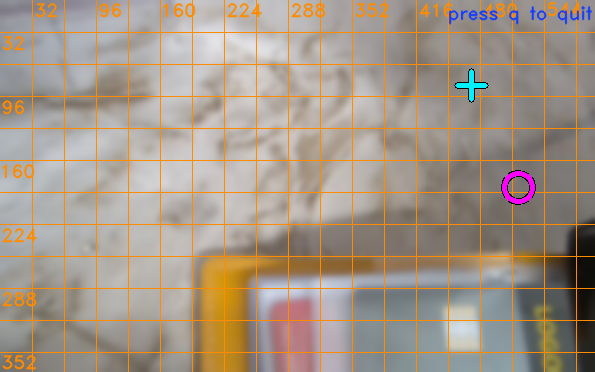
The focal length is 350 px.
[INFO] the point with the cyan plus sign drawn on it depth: 24.9 centimeters.
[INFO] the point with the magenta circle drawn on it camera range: 23.8 centimeters.
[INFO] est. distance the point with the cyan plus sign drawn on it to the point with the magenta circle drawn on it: 6.4 centimeters.
